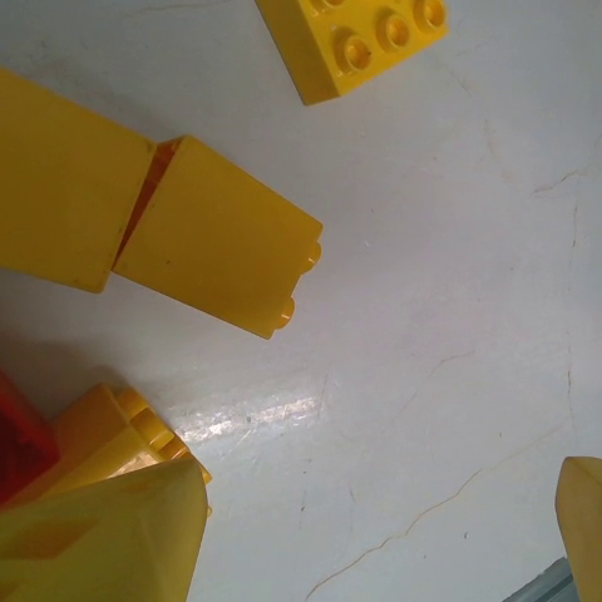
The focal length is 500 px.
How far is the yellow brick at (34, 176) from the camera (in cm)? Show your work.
Actual size ≈ 3.1 cm
Edges: (1, 266), (63, 100)
Size in pixels = √((63 - 1)² + (266 - 100)²) = 177 px
Distance from the camera = focal length · actual size / size in pixels = 500 · 3.1 / 177 = 8.8 cm
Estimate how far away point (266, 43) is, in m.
0.138
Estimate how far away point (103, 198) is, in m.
0.092
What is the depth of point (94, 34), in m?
0.113
